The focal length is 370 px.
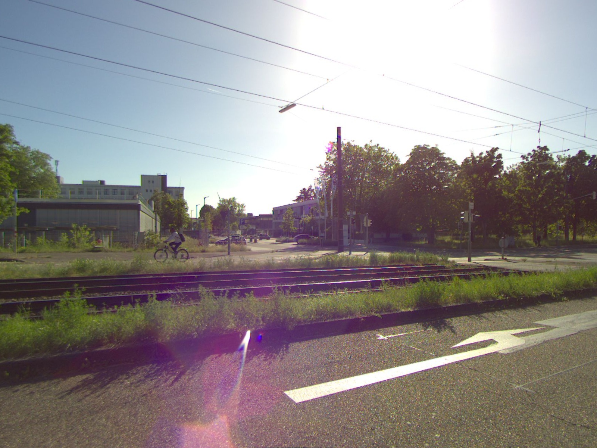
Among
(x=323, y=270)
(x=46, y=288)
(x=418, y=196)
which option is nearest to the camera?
(x=46, y=288)

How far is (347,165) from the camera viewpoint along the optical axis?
60.3 m

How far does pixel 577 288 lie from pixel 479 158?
40.7m

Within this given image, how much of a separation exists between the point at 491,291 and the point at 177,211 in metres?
28.0

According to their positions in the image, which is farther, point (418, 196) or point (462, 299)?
point (418, 196)

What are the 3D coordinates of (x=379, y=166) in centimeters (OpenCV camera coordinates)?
(1351, -921, 6124)

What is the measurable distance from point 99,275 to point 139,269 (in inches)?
46.2

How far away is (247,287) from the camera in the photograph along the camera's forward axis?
8.98 meters

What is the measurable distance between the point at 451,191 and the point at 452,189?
1.28 m

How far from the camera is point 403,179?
4633 cm

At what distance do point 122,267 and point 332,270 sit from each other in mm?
7245

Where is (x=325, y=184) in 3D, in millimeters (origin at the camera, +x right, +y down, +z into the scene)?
(4901, -6781, 65757)

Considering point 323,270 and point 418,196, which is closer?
point 323,270

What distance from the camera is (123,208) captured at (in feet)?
141

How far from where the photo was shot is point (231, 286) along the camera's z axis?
8766 mm

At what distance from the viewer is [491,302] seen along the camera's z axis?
293 inches

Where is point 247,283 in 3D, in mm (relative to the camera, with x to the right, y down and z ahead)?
(-1358, 1511, 9731)

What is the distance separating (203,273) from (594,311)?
383 inches

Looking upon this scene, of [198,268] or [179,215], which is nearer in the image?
[198,268]

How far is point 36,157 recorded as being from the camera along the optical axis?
7997 centimetres

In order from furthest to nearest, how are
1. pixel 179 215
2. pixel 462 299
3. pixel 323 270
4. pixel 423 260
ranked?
pixel 179 215, pixel 423 260, pixel 323 270, pixel 462 299

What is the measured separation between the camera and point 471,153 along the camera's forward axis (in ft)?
150

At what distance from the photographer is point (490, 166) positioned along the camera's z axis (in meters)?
43.8
